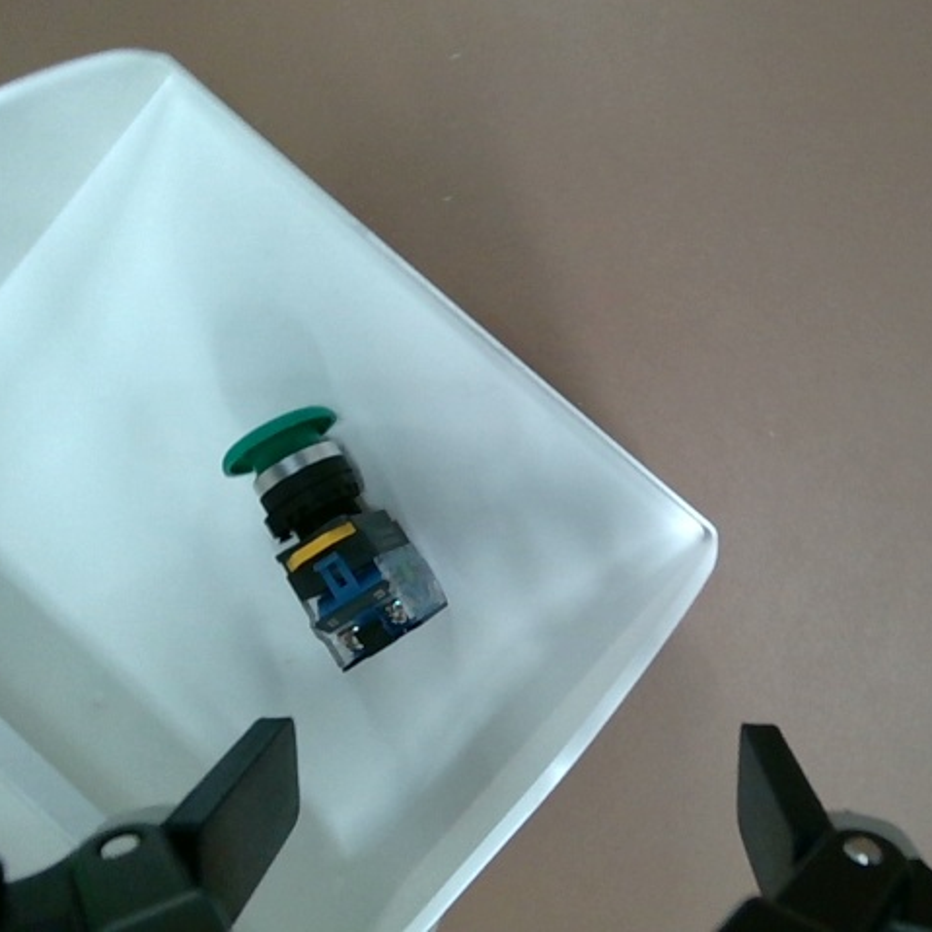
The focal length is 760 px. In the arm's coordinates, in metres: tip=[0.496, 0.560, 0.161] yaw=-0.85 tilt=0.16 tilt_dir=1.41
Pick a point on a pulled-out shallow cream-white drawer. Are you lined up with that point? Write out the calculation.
Pulled-out shallow cream-white drawer: at (592, 639)
Spot straight below the gripper: (568, 645)
Gap right in the picture ≈ 0.007 m
Gap up in the picture ≈ 0.002 m
Picture right, in the arm's axes = (cos(yaw), sin(yaw)) = (cos(-0.85), sin(-0.85)) = (0.660, -0.751)
Picture up, in the arm's axes = (-sin(yaw), cos(yaw)) = (0.751, 0.660)
Move = gap right × picture right + gap up × picture up = 0.007 × (0.660, -0.751) + 0.002 × (0.751, 0.660) = (0.006, -0.004) m
New position = tip + move = (0.496, 0.560) + (0.006, -0.004) = (0.502, 0.556) m
Distance to move = √(0.006² + (-0.004)²) = 0.007 m
Lined up (within 0.02 m)? 0.007 < 0.02, so yes
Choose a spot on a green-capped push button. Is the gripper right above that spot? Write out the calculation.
Green-capped push button: at (329, 539)
Spot straight below the gripper: (568, 645)
Gap right in the picture ≈ -0.069 m
Gap up in the picture ≈ 0.039 m
Picture right, in the arm's axes = (cos(yaw), sin(yaw)) = (cos(-0.85), sin(-0.85)) = (0.660, -0.751)
Picture up, in the arm's axes = (-sin(yaw), cos(yaw)) = (0.751, 0.660)
Move = gap right × picture right + gap up × picture up = -0.069 × (0.660, -0.751) + 0.039 × (0.751, 0.660) = (-0.016, 0.078) m
New position = tip + move = (0.496, 0.560) + (-0.016, 0.078) = (0.480, 0.638) m
Distance to move = √((-0.016)² + 0.078²) = 0.080 m
Lined up (within 0.02 m)? 0.080 ≥ 0.02, so no
